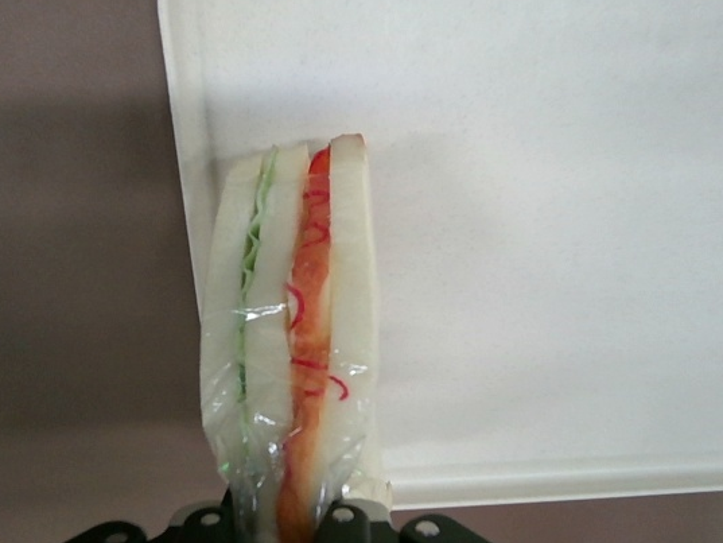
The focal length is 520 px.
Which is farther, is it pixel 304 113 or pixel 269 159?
pixel 304 113

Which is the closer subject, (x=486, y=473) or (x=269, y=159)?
(x=269, y=159)

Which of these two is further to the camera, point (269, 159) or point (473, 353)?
point (473, 353)

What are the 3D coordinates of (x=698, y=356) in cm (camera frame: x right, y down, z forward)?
(17.3, 4.4, 26.6)

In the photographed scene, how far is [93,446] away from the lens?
260 mm

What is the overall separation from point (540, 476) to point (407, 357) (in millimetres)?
112

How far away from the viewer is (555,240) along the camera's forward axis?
236 mm

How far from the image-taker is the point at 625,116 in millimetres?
218

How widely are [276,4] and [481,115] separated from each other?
3.47 inches

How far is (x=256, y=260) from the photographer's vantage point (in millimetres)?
149

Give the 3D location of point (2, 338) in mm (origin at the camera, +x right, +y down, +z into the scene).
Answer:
(-164, 31, 235)

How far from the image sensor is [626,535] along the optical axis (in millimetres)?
314

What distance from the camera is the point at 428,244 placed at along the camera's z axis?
23.2cm

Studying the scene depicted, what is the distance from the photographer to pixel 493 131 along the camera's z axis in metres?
0.22

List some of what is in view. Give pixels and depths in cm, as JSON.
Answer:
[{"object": "tray", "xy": [572, 235], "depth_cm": 23.6}, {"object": "sandwich", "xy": [294, 372], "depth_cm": 12.5}]

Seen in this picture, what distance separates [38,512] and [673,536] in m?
0.37

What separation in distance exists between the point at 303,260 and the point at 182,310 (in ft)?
0.38

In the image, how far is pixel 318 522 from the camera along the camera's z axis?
115 mm
